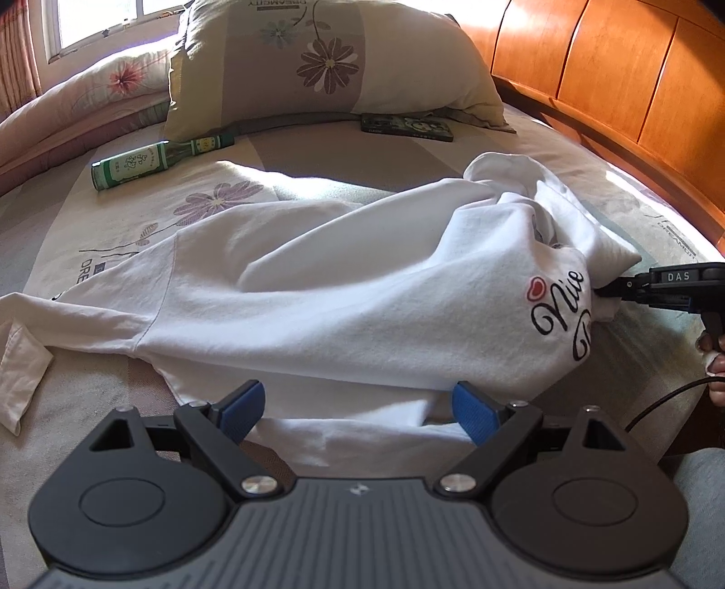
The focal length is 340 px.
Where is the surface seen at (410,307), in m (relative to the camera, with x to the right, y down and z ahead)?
(0.026, 0.001, 0.168)

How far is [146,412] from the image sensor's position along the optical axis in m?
0.19

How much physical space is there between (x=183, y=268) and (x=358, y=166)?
0.893 ft

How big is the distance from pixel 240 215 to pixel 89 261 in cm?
20.2

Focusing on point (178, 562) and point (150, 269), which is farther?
point (150, 269)

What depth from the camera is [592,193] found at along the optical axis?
1.412 ft

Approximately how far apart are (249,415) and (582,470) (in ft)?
0.37

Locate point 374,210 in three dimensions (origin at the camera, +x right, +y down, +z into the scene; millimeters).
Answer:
(14, -81, 280)

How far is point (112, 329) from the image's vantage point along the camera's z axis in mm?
221

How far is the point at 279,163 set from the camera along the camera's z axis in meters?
0.43

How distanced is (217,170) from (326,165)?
0.514ft

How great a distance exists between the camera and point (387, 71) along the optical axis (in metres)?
0.49

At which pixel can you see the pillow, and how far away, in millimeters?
(326,58), 458 millimeters

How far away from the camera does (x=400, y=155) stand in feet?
1.50

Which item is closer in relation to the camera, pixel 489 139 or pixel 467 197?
pixel 467 197

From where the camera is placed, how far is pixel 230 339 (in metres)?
0.20

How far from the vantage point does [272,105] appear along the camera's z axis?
0.49m

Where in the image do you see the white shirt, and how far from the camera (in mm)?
(344,290), 250 mm

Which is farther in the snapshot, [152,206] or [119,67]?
[119,67]
